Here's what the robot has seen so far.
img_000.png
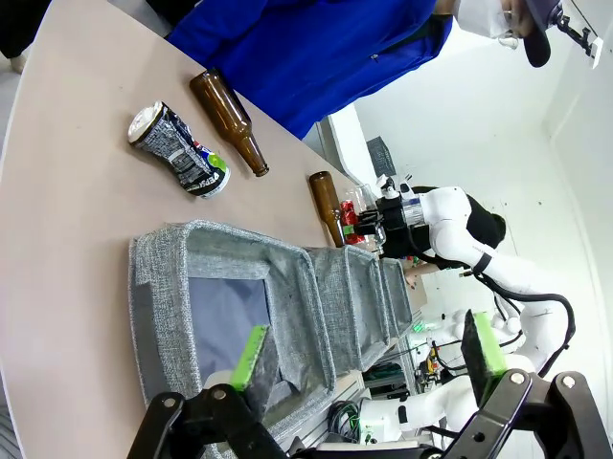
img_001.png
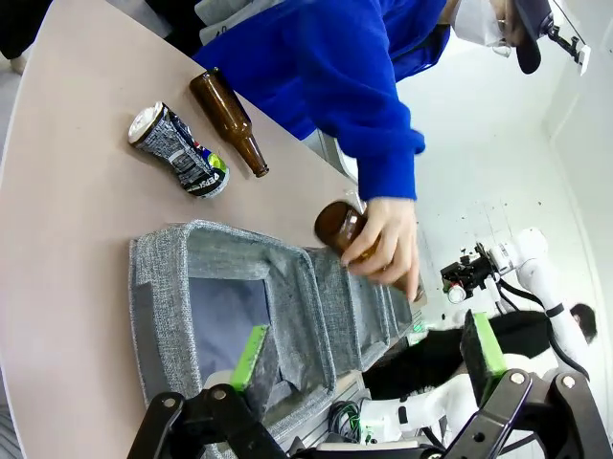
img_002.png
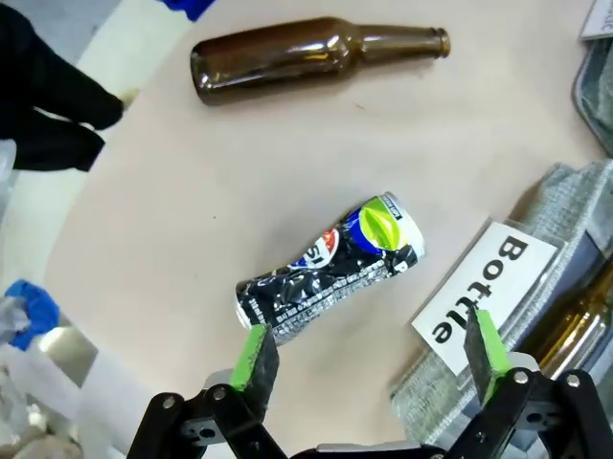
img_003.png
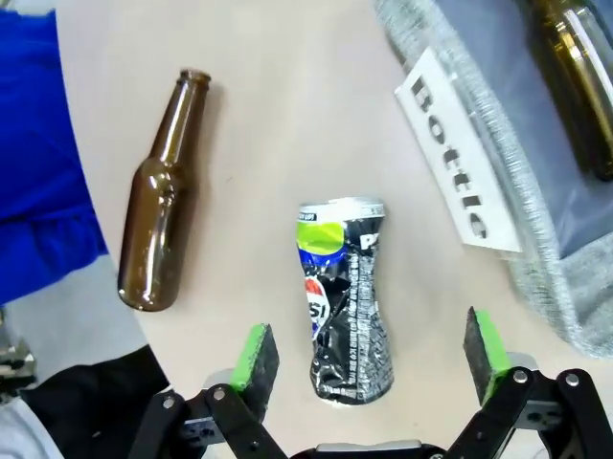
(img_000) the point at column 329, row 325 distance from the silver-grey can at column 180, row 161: 14 in
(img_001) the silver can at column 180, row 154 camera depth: 15 in
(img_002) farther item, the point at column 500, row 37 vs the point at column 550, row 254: The point at column 500, row 37
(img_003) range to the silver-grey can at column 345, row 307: 8 in
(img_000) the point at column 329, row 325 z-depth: 22 in
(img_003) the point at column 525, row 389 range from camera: 3 in
